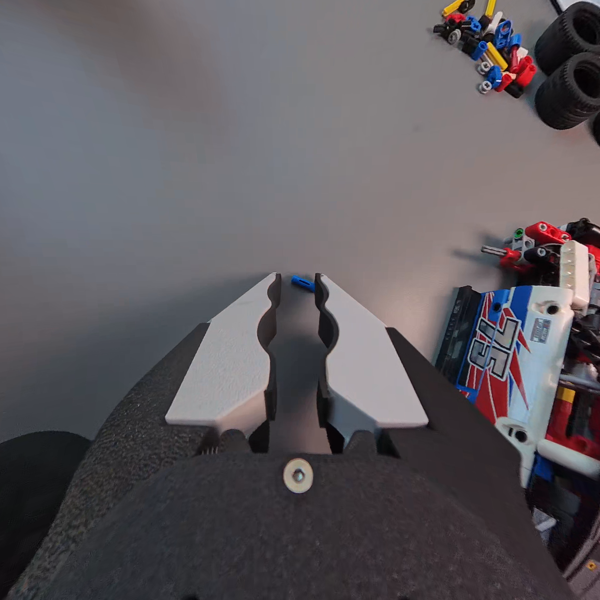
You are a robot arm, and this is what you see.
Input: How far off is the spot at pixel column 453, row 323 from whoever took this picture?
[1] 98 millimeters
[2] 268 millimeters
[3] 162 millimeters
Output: [3]
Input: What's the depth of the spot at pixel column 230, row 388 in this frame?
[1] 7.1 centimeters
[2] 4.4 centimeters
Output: [1]
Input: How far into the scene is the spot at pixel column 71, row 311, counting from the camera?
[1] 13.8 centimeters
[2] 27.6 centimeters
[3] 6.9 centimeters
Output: [1]
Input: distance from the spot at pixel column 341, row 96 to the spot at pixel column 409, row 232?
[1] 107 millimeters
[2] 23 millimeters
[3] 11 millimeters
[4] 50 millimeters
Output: [1]
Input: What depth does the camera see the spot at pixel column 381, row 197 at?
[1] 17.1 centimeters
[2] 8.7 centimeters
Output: [1]
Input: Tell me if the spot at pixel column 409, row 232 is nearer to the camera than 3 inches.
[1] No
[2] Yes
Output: [1]
